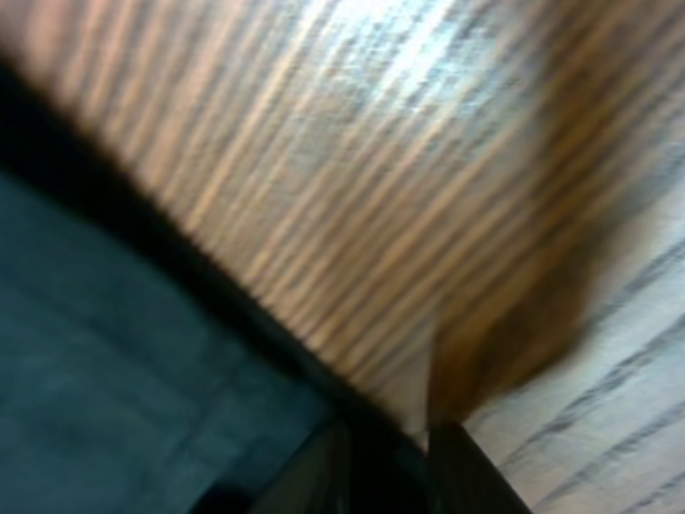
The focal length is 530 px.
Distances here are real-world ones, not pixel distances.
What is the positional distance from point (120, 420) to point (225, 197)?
55 mm

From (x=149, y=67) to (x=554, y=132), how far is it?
2.40 inches

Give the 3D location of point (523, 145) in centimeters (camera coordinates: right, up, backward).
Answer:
(2.5, 1.5, -7.0)

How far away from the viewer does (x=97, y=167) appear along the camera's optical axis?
0.09 metres

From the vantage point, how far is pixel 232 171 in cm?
8.7

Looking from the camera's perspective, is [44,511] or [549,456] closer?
[549,456]

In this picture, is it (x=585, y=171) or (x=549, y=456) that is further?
(x=549, y=456)

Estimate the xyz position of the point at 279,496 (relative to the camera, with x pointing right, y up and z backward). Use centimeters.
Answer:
(-0.8, -2.9, -6.5)

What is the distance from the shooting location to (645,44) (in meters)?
0.06

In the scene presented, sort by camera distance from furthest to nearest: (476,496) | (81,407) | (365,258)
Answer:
(81,407), (365,258), (476,496)

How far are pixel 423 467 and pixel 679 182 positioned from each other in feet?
0.23

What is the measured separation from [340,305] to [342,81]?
0.04 m

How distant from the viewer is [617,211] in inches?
2.77

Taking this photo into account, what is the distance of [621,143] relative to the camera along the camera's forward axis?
2.61 inches

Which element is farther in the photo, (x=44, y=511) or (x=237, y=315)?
(x=44, y=511)

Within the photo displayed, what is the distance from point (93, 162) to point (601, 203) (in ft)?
0.27

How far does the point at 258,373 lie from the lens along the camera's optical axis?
100 mm

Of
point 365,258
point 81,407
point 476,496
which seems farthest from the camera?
point 81,407

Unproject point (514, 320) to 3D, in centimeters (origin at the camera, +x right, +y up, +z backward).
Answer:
(2.8, -1.0, -8.3)

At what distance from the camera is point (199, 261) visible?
0.10 meters

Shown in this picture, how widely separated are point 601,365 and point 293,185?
58 millimetres

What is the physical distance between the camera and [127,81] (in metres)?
0.09

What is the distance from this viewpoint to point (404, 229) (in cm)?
8.2
